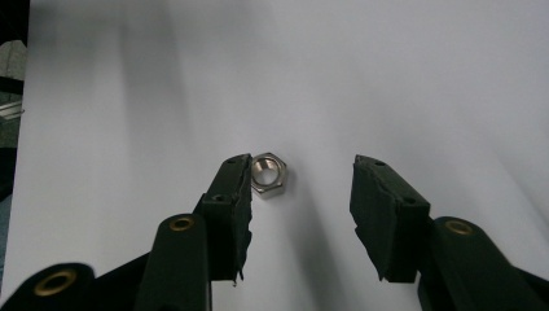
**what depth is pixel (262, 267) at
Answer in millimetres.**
134 millimetres.

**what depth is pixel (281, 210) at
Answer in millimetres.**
145 millimetres.

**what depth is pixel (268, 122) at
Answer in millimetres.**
169 millimetres.

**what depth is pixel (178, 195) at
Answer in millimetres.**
154 millimetres.

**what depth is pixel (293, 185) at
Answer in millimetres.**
150 millimetres.

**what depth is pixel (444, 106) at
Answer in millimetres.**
161 millimetres.

